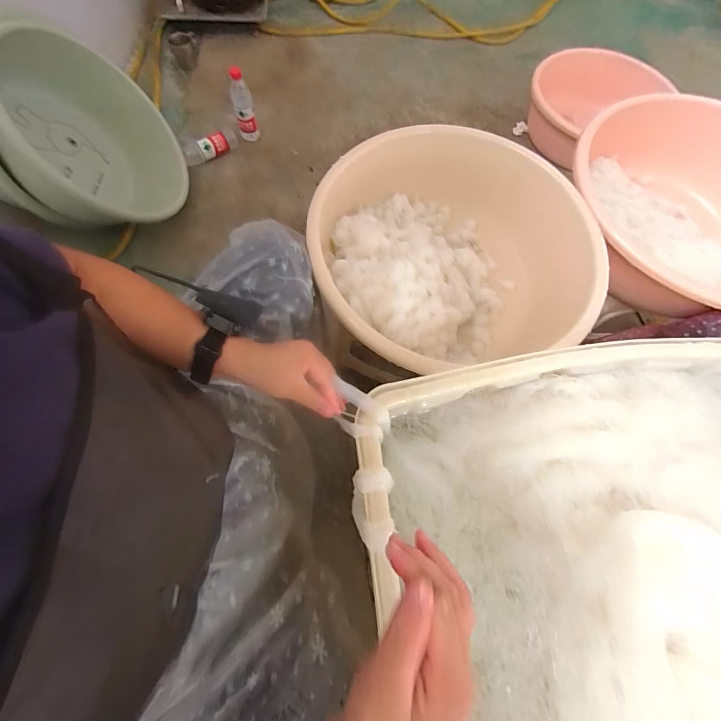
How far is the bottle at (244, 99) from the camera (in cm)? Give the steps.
Edges: (233, 66), (251, 142)
Actual span ≈ 23.9 cm
Span in pixels = sqrt((251 - 233)^2 + (142 - 66)^2) = 78 px
Focal length ≈ 370 px
Distance from the camera = focal length * actual span / span in pixels = 370 * 23.9 / 78 = 113.4 cm
